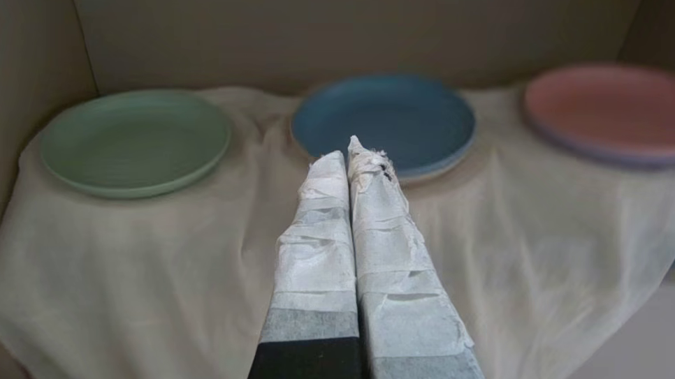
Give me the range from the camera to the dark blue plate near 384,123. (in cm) 52.2 centimetres
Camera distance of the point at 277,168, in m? 0.469 metres
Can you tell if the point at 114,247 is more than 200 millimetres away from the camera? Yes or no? yes
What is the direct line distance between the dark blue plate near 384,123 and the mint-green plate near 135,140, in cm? 29.0 centimetres
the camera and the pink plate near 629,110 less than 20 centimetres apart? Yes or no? no
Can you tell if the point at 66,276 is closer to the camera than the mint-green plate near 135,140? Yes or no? yes
